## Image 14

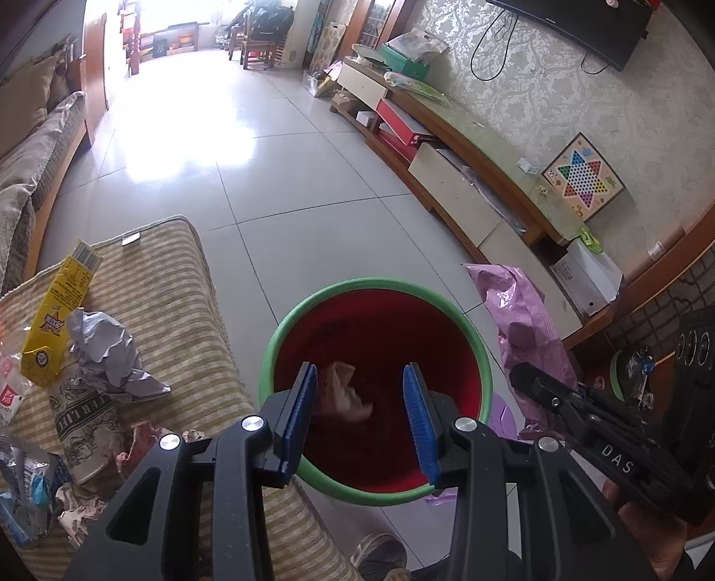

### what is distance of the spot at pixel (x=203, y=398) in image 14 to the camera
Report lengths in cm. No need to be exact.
19 cm

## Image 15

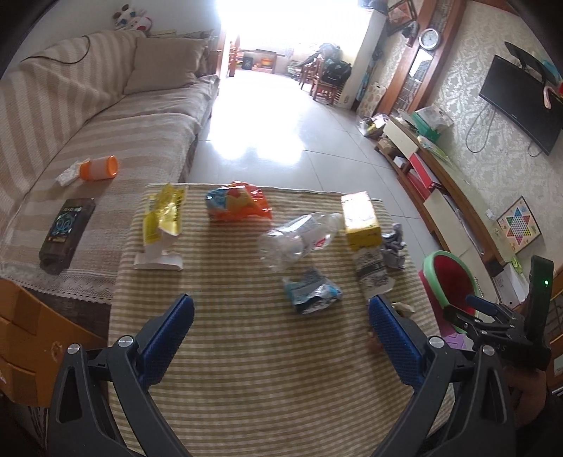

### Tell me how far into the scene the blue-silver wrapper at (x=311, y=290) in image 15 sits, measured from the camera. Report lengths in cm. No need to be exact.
27 cm

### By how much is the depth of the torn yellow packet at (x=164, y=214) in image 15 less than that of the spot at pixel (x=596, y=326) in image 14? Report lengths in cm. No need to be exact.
41 cm

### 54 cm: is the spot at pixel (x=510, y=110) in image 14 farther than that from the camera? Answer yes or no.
yes

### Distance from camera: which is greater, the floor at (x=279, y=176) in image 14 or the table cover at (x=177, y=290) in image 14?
the floor

